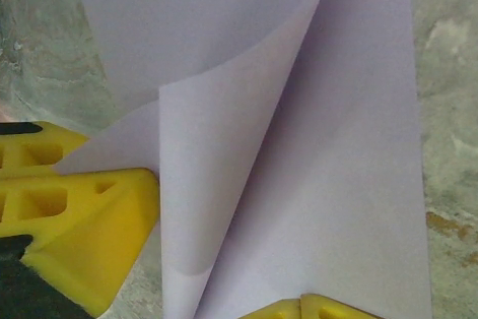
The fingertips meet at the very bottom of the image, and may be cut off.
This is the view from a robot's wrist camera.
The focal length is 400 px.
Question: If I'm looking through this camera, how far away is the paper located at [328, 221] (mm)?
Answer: 79

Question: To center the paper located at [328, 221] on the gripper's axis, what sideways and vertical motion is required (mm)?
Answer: right: 5 / up: 29

